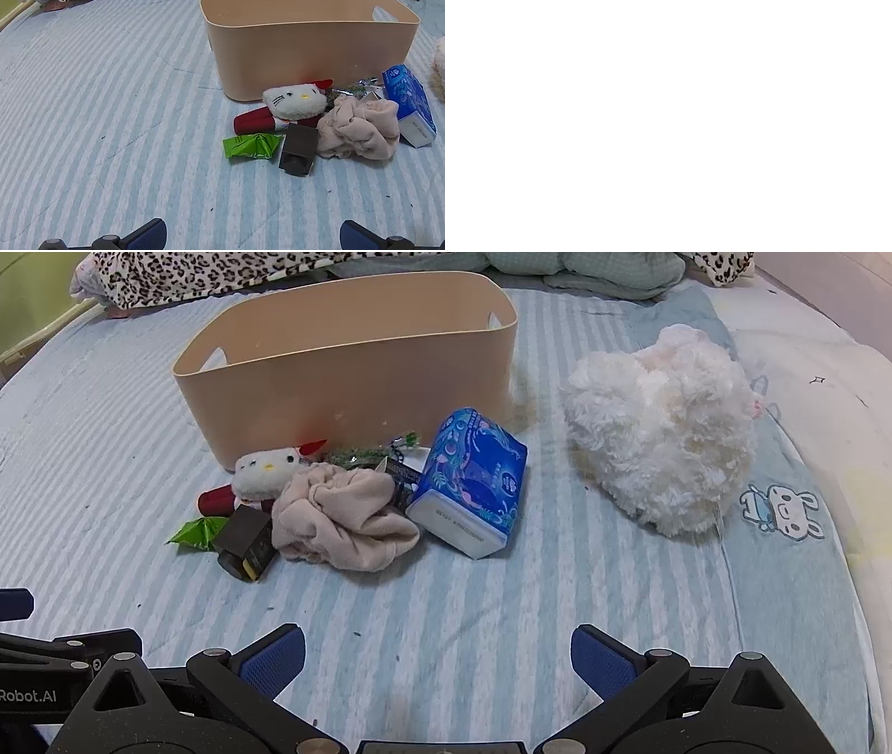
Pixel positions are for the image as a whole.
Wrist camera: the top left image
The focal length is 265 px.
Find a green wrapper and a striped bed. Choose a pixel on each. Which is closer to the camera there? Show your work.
Green wrapper: pixel (250, 146), depth: about 26.9 cm
Striped bed: pixel (95, 97), depth: about 34.4 cm
Compare the depths: 26.9 < 34.4
Answer: green wrapper
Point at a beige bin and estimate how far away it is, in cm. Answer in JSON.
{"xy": [306, 33], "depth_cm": 25.4}
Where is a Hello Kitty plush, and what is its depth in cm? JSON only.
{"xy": [294, 101], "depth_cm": 27.6}
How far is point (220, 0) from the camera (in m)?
0.372
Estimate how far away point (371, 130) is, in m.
0.235
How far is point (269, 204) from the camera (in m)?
0.252
